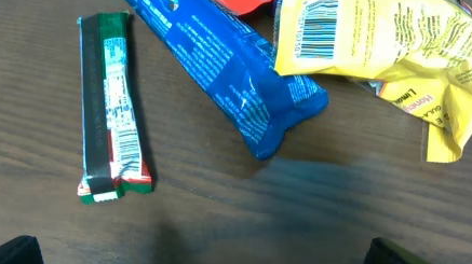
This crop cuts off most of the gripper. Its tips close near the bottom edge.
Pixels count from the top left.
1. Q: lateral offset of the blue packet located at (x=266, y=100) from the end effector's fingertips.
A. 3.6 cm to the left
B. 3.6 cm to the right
B
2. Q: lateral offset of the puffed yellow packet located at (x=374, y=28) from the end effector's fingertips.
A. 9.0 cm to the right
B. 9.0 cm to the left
A
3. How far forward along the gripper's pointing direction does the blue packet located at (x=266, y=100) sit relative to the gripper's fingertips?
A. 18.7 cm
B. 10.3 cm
B
